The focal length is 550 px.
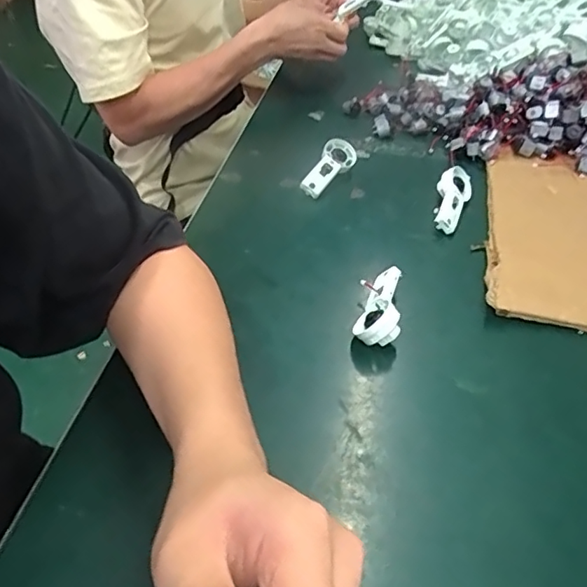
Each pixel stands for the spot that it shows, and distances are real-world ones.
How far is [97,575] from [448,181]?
1.650 ft

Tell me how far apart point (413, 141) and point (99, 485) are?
589 mm

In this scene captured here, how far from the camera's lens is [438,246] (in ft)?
1.90

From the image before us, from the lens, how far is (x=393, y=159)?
71.0 cm

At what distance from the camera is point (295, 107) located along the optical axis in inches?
35.10

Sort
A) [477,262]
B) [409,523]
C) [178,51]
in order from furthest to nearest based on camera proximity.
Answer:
[178,51] → [477,262] → [409,523]

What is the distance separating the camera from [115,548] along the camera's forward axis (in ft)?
1.10

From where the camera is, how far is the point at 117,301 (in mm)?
391

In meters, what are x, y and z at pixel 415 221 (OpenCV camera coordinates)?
(0.132, -0.078, 0.599)

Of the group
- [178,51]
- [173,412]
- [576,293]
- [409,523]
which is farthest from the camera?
[178,51]

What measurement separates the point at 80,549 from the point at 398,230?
422 mm

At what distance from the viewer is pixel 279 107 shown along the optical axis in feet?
2.92

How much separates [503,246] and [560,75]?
30.4cm

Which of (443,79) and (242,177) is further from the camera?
(443,79)

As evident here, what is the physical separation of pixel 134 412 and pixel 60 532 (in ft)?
0.29

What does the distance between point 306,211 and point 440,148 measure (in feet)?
0.74

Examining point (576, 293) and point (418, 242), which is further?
point (418, 242)

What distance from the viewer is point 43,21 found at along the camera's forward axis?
2.128 feet

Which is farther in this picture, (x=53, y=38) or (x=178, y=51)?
(x=178, y=51)

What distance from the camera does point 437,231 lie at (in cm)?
58.9

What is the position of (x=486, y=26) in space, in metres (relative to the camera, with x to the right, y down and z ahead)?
(0.301, -0.415, 0.863)

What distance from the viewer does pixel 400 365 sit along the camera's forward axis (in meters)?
0.46

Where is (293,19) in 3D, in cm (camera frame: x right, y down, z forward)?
(0.0, -37.6, 75.9)
